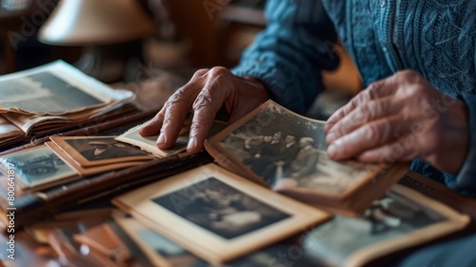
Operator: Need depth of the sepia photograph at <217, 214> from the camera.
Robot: 773 millimetres
